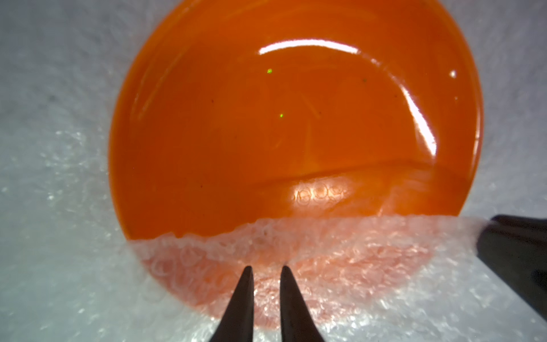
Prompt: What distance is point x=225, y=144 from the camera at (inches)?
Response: around 3.7 in

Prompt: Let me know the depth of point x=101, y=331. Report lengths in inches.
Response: around 4.7 in

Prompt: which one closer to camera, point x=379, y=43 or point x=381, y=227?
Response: point x=379, y=43

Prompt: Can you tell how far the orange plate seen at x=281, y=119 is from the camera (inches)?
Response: around 3.6 in

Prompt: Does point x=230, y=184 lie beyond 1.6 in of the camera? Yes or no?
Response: yes

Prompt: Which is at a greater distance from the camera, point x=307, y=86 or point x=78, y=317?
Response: point x=78, y=317

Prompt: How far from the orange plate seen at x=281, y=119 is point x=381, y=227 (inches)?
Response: around 3.3 in

